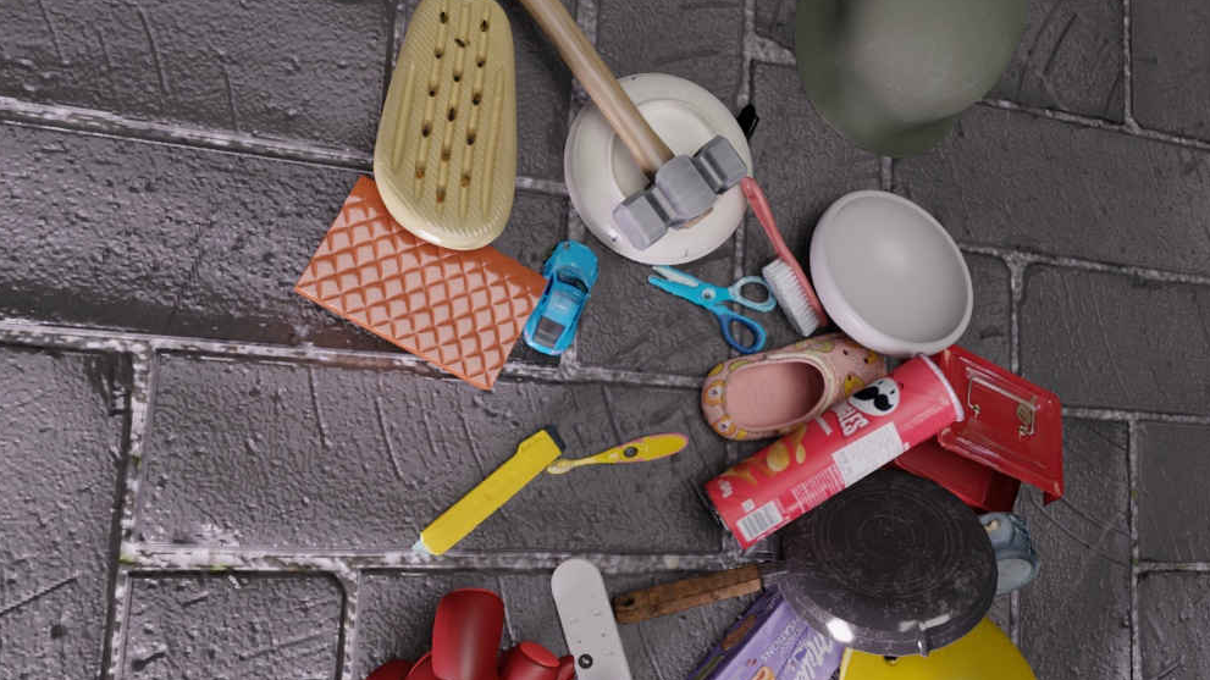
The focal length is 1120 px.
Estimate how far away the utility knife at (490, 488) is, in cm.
95.0
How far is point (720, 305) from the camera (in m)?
1.049
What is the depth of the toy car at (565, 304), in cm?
98.8
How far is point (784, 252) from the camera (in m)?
1.043
